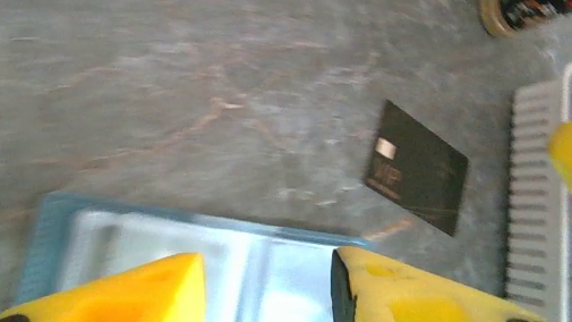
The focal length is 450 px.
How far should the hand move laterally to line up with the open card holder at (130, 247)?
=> left: 2 inches
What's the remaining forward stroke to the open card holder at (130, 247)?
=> 2 inches
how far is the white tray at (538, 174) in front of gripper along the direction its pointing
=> 7 inches
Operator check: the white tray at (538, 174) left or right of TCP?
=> right
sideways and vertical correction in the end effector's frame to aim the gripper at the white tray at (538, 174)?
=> right: 7 inches and down: 4 inches
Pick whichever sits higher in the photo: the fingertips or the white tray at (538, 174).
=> the white tray at (538, 174)
